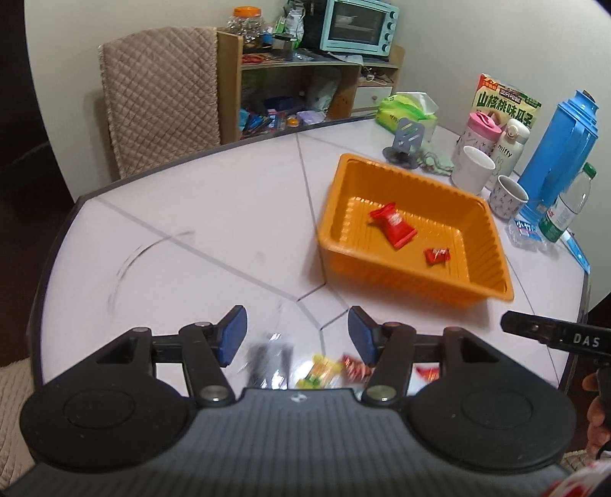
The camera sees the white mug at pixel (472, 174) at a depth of 0.502 meters.
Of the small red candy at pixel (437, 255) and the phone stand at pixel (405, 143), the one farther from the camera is the phone stand.
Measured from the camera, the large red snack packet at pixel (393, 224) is 0.403 meters away.
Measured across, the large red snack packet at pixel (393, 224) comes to 0.036 meters.
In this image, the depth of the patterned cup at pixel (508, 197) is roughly 0.462 meters.
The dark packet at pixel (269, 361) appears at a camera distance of 0.259 meters.
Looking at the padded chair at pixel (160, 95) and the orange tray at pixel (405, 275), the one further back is the padded chair.
